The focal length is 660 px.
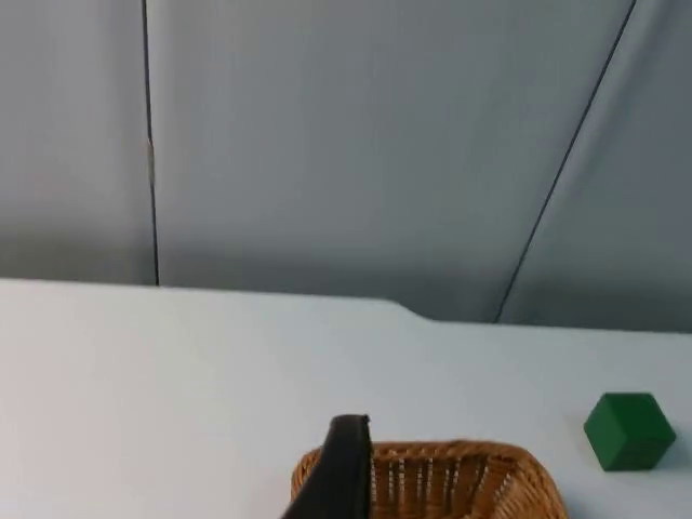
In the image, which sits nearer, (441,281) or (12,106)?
(12,106)

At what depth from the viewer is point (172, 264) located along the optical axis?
73.3 centimetres

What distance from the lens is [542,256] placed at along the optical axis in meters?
0.768

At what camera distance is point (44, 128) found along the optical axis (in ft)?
2.004

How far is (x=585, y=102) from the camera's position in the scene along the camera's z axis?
63.8 cm

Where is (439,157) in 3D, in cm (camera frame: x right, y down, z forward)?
(9.0, -11.5, 66.6)

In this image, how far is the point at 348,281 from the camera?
30.37 inches

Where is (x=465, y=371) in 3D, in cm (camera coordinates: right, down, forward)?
(11.6, 10.1, 67.0)

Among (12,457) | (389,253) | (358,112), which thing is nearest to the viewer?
(12,457)

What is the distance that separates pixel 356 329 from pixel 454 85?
260mm

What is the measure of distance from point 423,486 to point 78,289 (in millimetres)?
394

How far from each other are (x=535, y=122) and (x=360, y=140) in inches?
6.73

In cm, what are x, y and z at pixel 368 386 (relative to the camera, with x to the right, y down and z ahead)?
(1.7, 11.0, 63.3)

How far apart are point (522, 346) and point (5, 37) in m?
0.566

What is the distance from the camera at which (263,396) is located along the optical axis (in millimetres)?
606

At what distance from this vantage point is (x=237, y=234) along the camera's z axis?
0.711 m

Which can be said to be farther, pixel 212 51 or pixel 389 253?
pixel 389 253

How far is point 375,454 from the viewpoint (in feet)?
1.640

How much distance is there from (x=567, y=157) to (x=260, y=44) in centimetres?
32.7

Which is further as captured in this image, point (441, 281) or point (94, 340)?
point (441, 281)

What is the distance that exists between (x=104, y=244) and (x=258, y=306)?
178 mm

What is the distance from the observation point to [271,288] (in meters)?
0.768

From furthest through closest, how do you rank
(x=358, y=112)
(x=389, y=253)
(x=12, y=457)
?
1. (x=389, y=253)
2. (x=358, y=112)
3. (x=12, y=457)
